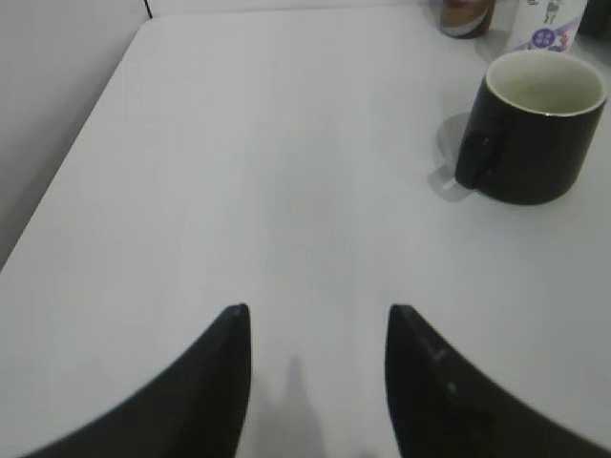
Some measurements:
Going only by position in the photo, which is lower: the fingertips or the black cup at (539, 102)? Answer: In the photo, the fingertips appear lower than the black cup at (539, 102).
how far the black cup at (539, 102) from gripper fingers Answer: The black cup at (539, 102) is 332 mm away.
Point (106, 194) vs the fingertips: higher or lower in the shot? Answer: Point (106, 194) is higher in the shot.
